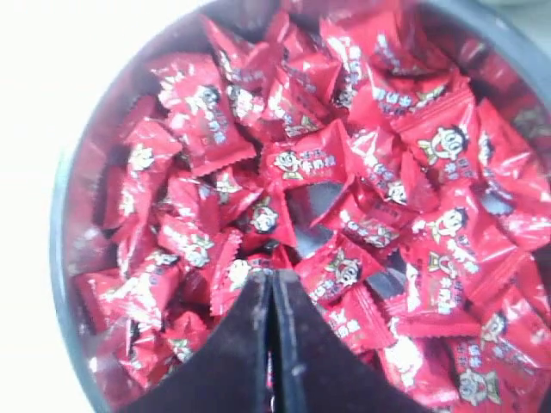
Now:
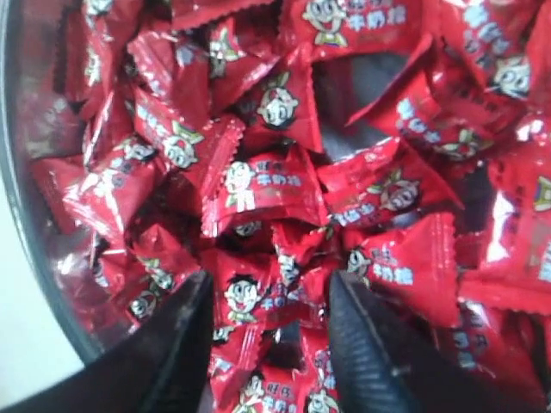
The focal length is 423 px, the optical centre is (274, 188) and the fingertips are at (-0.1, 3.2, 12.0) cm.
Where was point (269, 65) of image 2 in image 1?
[256, 193]
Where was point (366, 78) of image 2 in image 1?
[318, 198]
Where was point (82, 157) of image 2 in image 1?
[117, 269]
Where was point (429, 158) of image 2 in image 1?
[362, 245]
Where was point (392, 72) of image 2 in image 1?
[332, 194]
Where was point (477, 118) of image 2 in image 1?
[387, 220]
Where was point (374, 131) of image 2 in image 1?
[328, 231]
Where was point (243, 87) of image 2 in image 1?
[240, 208]
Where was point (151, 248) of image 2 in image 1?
[182, 330]
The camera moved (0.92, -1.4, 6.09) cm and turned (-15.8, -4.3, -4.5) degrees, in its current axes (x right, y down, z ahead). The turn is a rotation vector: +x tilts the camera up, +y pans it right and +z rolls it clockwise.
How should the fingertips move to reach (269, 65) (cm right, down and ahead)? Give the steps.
Match in image 1: (256, 193)
Lens distortion: small
With the camera's turn undone = (256, 193) rotated by (15.8, 4.3, 4.5) degrees = (292, 74)
Disparity in x = 292 - 269 = 23 px
Pixels from centre = 292 - 274 = 18 px
Depth = (focal length * move right - pixels from centre * move ahead) / disparity = (423 * 0.92 - 18 * 6.09) / 23 = (389.16 - 109.62) / 23 = 279.54 / 23 = 12.2 cm
Right of the camera = (x - centre x) * depth / focal length = (269 - 274) * 12.2 / 423 = -0.1 cm
Down from the camera = (y - centre y) * depth / focal length = (65 - 188) * 12.2 / 423 = -3.5 cm
Offset = (right, down, depth) - fingertips = (-0.1, -3.5, 12.2) - (-0.1, 3.2, 12.0) = (0.0, -6.7, 0.2) cm
Would closing now pinch that exact spot? no
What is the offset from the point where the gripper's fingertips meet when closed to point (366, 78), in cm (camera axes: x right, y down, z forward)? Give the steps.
Match in image 1: (318, 198)
Lens distortion: small, but there's too little parallax to triangulate reliably
Depth: about 12.0 cm
Right of the camera = (x - centre x) * depth / focal length = (366 - 274) * 12.0 / 423 = 2.6 cm
Down from the camera = (y - centre y) * depth / focal length = (78 - 188) * 12.0 / 423 = -3.1 cm
Offset = (right, down, depth) - fingertips = (2.6, -3.1, 12.0) - (-0.1, 3.2, 12.0) = (2.7, -6.3, 0.0) cm
Would closing now pinch that exact spot? no
